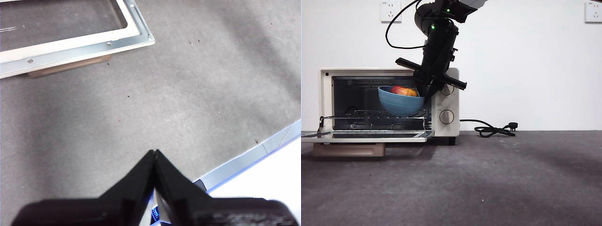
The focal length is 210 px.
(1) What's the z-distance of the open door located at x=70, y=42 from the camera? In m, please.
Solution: approx. 0.338m
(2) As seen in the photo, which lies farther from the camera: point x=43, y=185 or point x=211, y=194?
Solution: point x=211, y=194
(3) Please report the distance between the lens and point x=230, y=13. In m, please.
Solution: approx. 0.532m
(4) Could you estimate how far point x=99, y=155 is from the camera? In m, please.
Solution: approx. 0.336m
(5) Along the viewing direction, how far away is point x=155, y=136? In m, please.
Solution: approx. 0.373m
